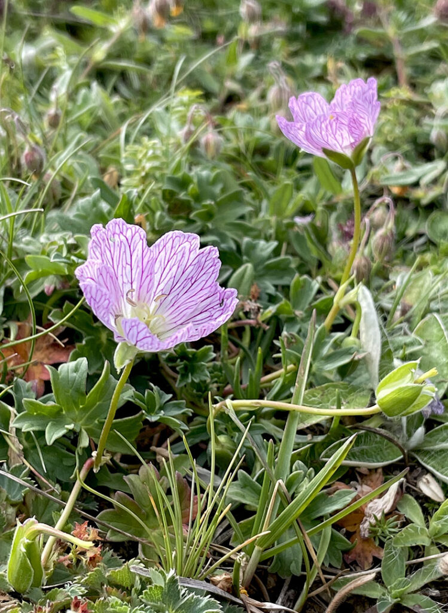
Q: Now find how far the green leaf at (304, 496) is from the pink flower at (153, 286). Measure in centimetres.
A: 4.8
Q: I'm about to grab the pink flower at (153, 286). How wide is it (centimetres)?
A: 2.8
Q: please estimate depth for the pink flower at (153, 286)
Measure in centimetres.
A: 18.2
